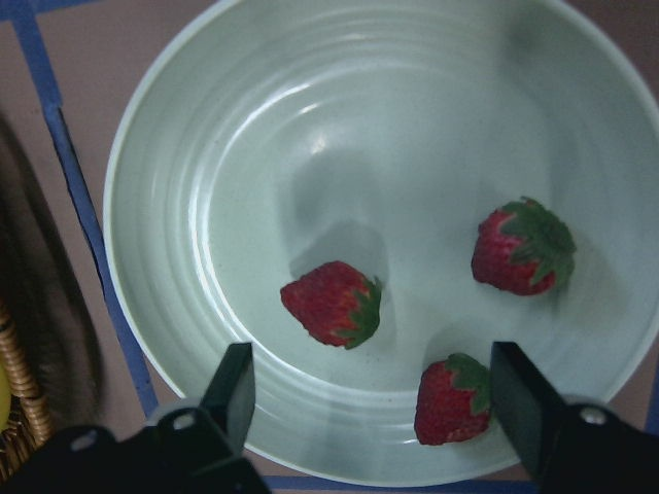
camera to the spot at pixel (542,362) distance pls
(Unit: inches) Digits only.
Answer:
7.6
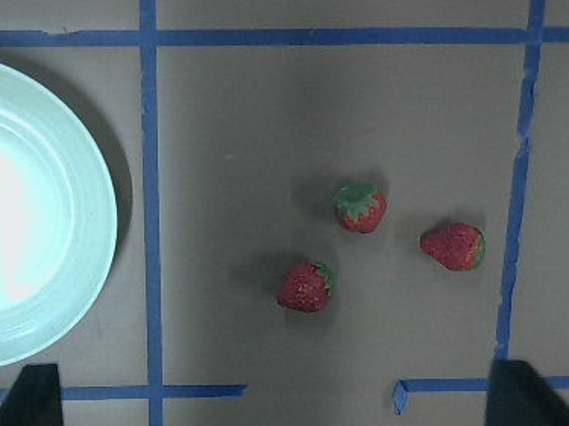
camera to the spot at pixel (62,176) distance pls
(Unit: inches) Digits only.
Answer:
16.9
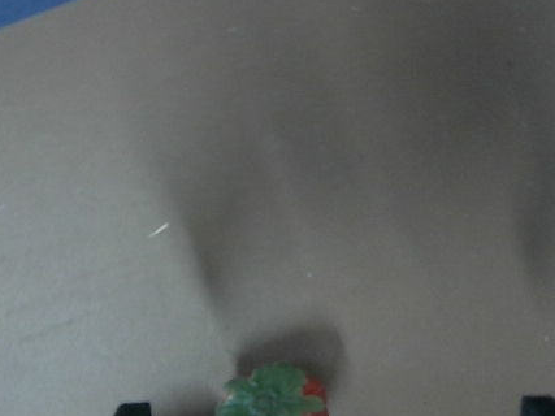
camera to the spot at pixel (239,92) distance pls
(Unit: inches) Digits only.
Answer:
6.5
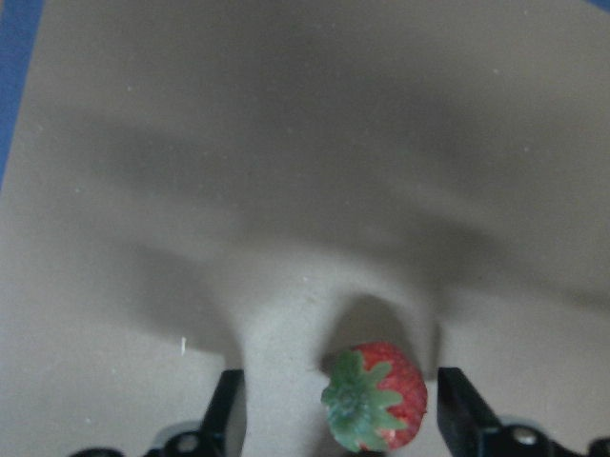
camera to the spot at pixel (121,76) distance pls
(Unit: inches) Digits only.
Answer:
4.9
